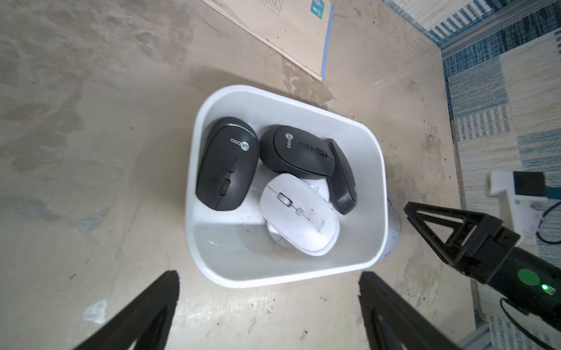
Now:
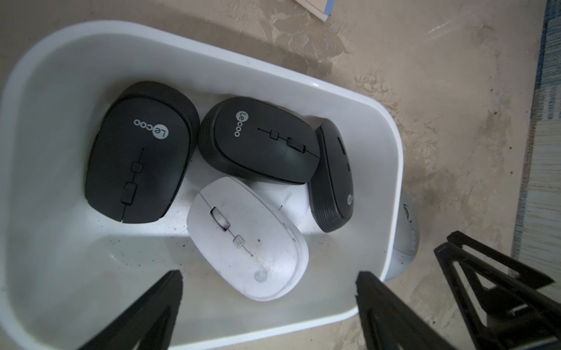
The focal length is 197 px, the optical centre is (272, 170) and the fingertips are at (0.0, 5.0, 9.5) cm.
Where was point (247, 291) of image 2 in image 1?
[307, 247]
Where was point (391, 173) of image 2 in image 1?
[377, 169]
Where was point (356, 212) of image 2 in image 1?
[359, 200]
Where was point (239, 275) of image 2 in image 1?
[301, 235]
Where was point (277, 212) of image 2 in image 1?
[317, 194]
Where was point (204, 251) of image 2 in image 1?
[274, 224]
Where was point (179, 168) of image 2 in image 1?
[251, 172]
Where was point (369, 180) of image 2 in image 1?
[364, 177]
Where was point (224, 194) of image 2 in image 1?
[285, 184]
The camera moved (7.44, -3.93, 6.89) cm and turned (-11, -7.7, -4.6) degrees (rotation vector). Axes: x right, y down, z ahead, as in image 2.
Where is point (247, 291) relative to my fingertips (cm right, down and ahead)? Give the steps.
Match in image 1: (307, 247)
Lens distortion: small
Without the rotation = (307, 247) rotated by (11, 7.7, 4.6) degrees = (328, 211)
Disparity in x = 328 - 247 = 81 px
Pixels from centre = 328 - 272 = 56 px
Depth = (focal length * move right - pixels from centre * move ahead) / disparity = (197 * 7.44 - 56 * 6.89) / 81 = (1465.68 - 385.84) / 81 = 1079.84 / 81 = 13.3 cm
Right of the camera ≈ -1.6 cm
Down from the camera ≈ 7.7 cm
Offset = (right, down, depth) - fingertips = (-1.6, 7.7, 13.3) - (0.0, 5.0, 9.5) = (-1.6, 2.7, 3.8) cm
Would closing now pinch that exact spot? no
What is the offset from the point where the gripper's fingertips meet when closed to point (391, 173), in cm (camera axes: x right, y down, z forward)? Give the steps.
Match in image 1: (377, 169)
Lens distortion: small
Without the rotation = (377, 169) rotated by (11, 7.7, 4.6) degrees = (417, 139)
Disparity in y = 139 - 173 = -34 px
Pixels from centre = 139 - 170 = -31 px
Depth = (focal length * move down - pixels from centre * move ahead) / disparity = (197 * (-3.93) - (-31) * 6.89) / (-34) = (-774.21 - (-213.59)) / (-34) = -560.62 / (-34) = 16.5 cm
Right of the camera = (x - centre x) * depth / focal length = (391 - 272) * 16.5 / 197 = 10.0 cm
Down from the camera = (y - centre y) * depth / focal length = (173 - 170) * 16.5 / 197 = 0.3 cm
Offset = (right, down, depth) - fingertips = (10.0, 0.3, 16.5) - (0.0, 5.0, 9.5) = (10.0, -4.7, 7.0) cm
Would closing now pinch that exact spot? no
